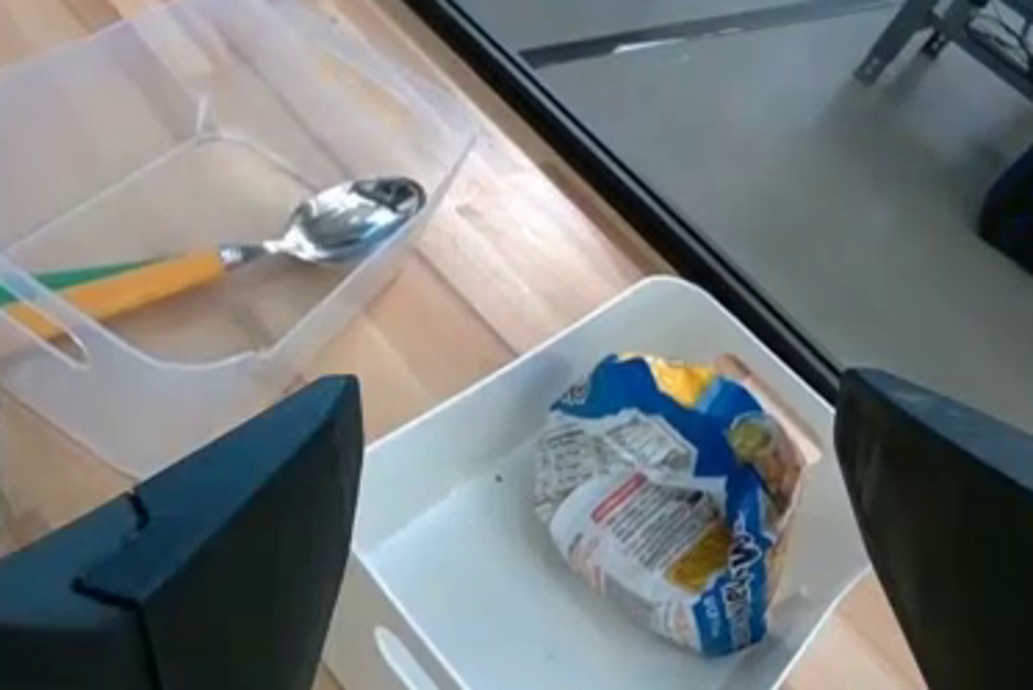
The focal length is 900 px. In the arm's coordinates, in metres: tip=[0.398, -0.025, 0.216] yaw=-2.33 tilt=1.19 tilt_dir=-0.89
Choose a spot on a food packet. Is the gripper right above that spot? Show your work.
Food packet: pixel (666, 455)
Spot straight below the gripper: below the image
Offset right in the image ≈ 0.083 m
Offset up in the image ≈ 0.113 m
Image right, in the arm's axes = (cos(yaw), sin(yaw)) = (cos(-2.33), sin(-2.33)) = (-0.688, -0.725)
Image up, in the arm's axes = (-sin(yaw), cos(yaw)) = (0.725, -0.688)
Move = offset right × image right + offset up × image up = 0.083 × (-0.688, -0.725) + 0.113 × (0.725, -0.688) = (0.025, -0.138) m
New position = tip + move = (0.398, -0.025) + (0.025, -0.138) = (0.423, -0.163) m
Distance to move = √(0.025² + (-0.138)²) = 0.140 m
Lined up (within 0.02 m)? 0.140 ≥ 0.02, so no
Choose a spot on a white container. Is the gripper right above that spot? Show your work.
White container: pixel (499, 671)
Spot straight below the gripper: below the image
Offset right in the image ≈ 0.050 m
Offset up in the image ≈ 0.068 m
Image right, in the arm's axes = (cos(yaw), sin(yaw)) = (cos(-2.33), sin(-2.33)) = (-0.688, -0.725)
Image up, in the arm's axes = (-sin(yaw), cos(yaw)) = (0.725, -0.688)
Move = offset right × image right + offset up × image up = 0.050 × (-0.688, -0.725) + 0.068 × (0.725, -0.688) = (0.015, -0.083) m
New position = tip + move = (0.398, -0.025) + (0.015, -0.083) = (0.413, -0.108) m
Distance to move = √(0.015² + (-0.083)²) = 0.084 m
Lined up (within 0.02 m)? 0.084 ≥ 0.02, so no
